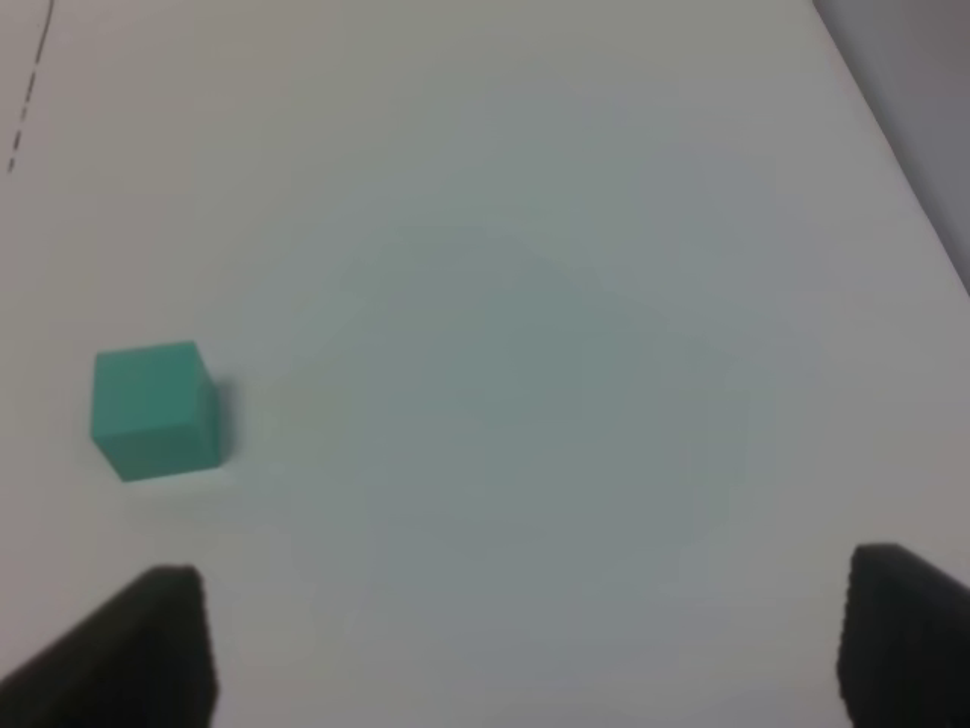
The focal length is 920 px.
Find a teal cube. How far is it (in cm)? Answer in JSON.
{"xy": [150, 411], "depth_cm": 37.7}
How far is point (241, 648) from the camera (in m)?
0.360
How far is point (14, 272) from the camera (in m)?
0.470
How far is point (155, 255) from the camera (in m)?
0.478
